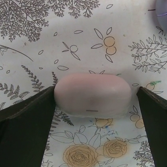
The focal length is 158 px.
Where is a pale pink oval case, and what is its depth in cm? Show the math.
Pixel: (92, 94)
Edge pixels: (53, 93), (131, 97)
Span in pixels = √((131 - 53)² + (97 - 93)²) = 78 px
Actual span ≈ 6.6 cm
Depth = focal length · actual span / span in pixels = 158 · 6.6 / 78 = 13.4 cm
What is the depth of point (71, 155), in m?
0.18
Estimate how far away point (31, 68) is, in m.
0.14
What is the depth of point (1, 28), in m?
0.13
